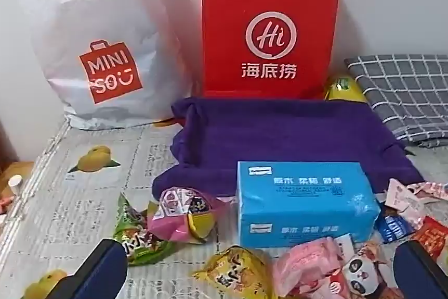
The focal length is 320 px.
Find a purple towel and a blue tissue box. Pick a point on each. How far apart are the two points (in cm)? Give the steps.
Purple towel: at (221, 133), depth: about 53.1 cm
Blue tissue box: at (288, 203), depth: about 32.8 cm
Gap across the image: about 12.5 cm
Depth gap = 53.1 - 32.8 = 20.3 cm
Straight-line distance = sqrt(gap across the image^2 + depth gap^2) = sqrt(12.5^2 + 20.3^2) = 23.8 cm
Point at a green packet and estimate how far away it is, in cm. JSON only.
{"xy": [143, 248], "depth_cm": 30.8}
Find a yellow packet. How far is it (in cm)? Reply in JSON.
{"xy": [236, 270], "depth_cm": 26.9}
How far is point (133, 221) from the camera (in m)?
0.31
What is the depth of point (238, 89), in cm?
56.4
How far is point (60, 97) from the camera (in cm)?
47.8
